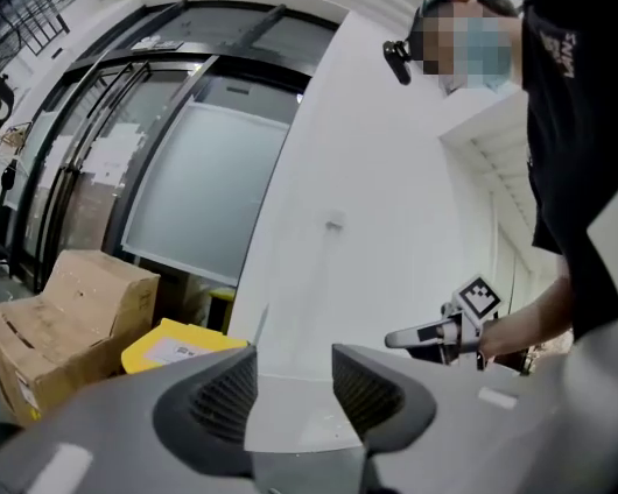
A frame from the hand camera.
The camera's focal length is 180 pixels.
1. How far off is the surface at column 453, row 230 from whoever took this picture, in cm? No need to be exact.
124
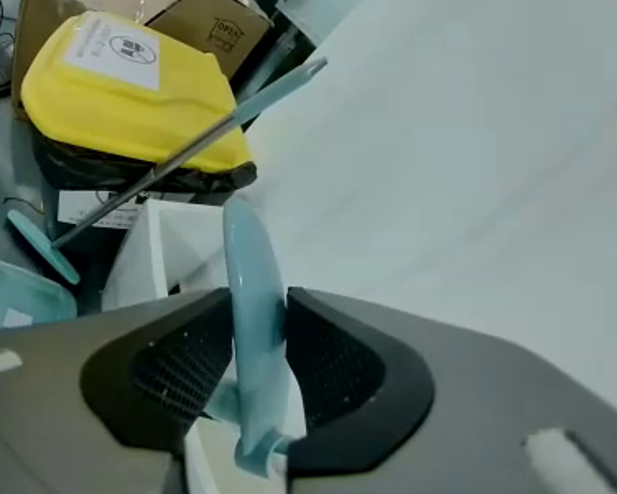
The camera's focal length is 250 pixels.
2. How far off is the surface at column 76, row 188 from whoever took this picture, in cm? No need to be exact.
27
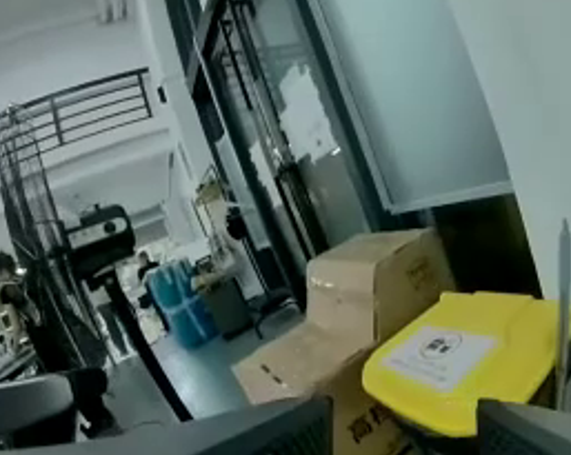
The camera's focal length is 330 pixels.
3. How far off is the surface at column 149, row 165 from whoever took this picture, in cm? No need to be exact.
463
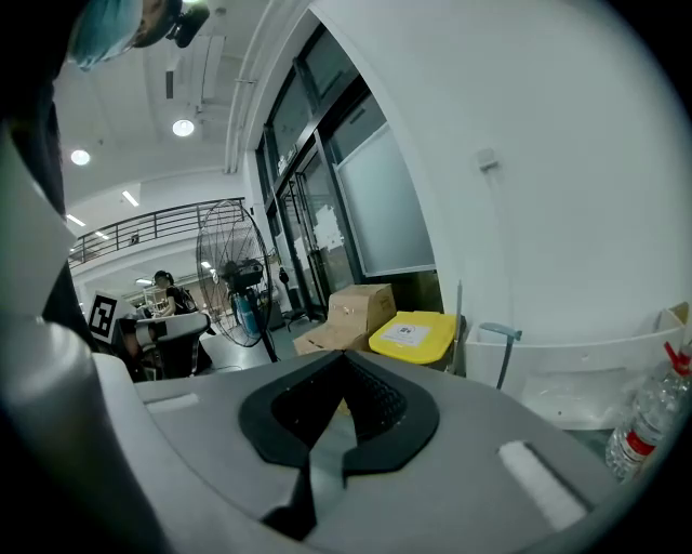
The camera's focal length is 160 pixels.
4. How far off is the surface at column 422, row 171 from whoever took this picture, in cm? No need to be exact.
71
